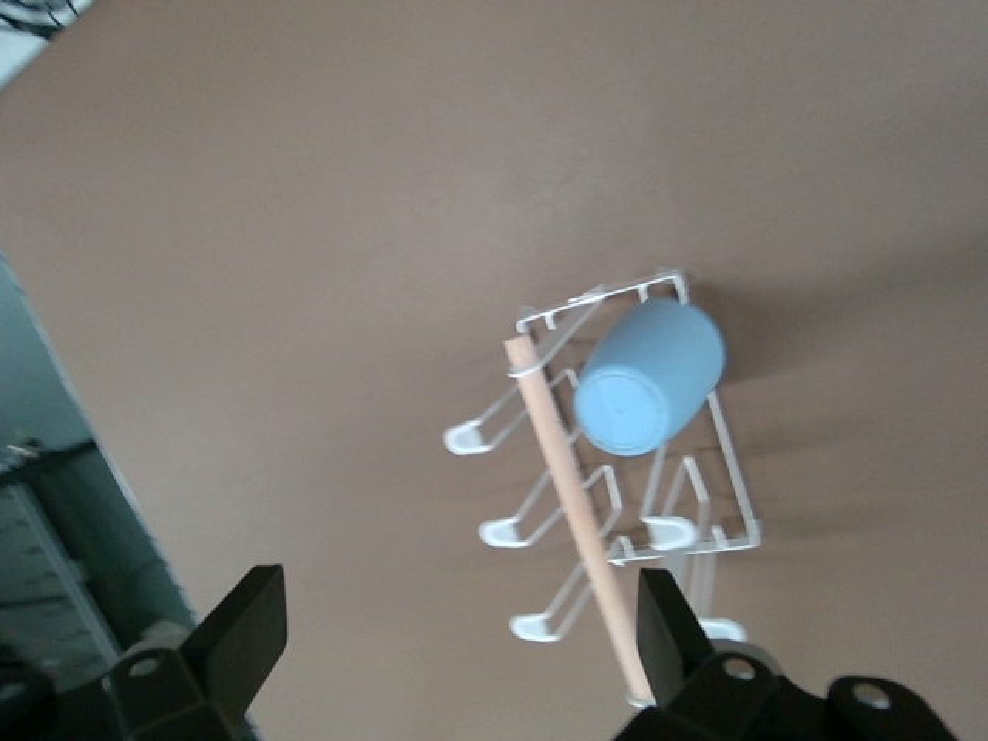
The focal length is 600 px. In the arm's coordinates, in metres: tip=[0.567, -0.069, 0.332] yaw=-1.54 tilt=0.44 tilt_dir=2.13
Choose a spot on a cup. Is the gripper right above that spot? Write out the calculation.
Cup: pixel (649, 375)
Where the gripper would land: (603, 399)
Offset right in the picture ≈ 0.022 m
Offset up in the picture ≈ 0.015 m
Picture right, in the arm's axes = (cos(yaw), sin(yaw)) = (cos(-1.54), sin(-1.54)) = (0.031, -1.000)
Picture up, in the arm's axes = (-sin(yaw), cos(yaw)) = (1.000, 0.031)
Move = offset right × picture right + offset up × picture up = 0.022 × (0.031, -1.000) + 0.015 × (1.000, 0.031) = (0.016, -0.022) m
Goal = tip + move = (0.567, -0.069) + (0.016, -0.022) = (0.583, -0.091) m
Length of the move = √(0.016² + (-0.022)²) = 0.027 m
Lined up (within 0.02 m)? 0.027 ≥ 0.02, so no
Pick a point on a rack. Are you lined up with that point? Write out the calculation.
Rack: pixel (740, 491)
Where the gripper would land: (603, 399)
Offset right in the picture ≈ 0.076 m
Offset up in the picture ≈ -0.125 m
Picture right, in the arm's axes = (cos(yaw), sin(yaw)) = (cos(-1.54), sin(-1.54)) = (0.031, -1.000)
Picture up, in the arm's axes = (-sin(yaw), cos(yaw)) = (1.000, 0.031)
Move = offset right × picture right + offset up × picture up = 0.076 × (0.031, -1.000) + (-0.125) × (1.000, 0.031) = (-0.123, -0.080) m
Goal = tip + move = (0.567, -0.069) + (-0.123, -0.080) = (0.444, -0.149) m
Length of the move = √((-0.123)² + (-0.080)²) = 0.147 m
Lined up (within 0.02 m)? 0.147 ≥ 0.02, so no
